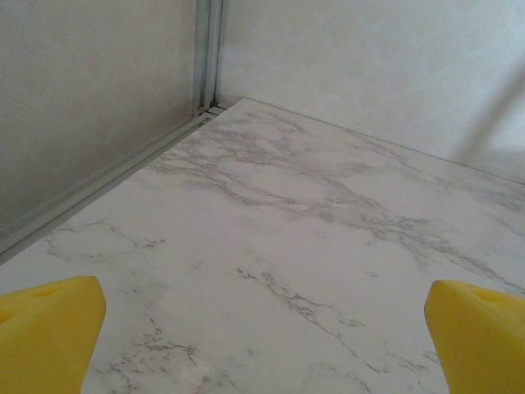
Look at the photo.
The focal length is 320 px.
Q: How far must the jaws travel forward to reach the level of the metal strip at pixel column 107, row 176 in cm?
A: About 22.2 cm
Q: What left-right shift would put the TCP in line with the metal strip at pixel column 107, row 176 in cm?
A: 16.3 cm left
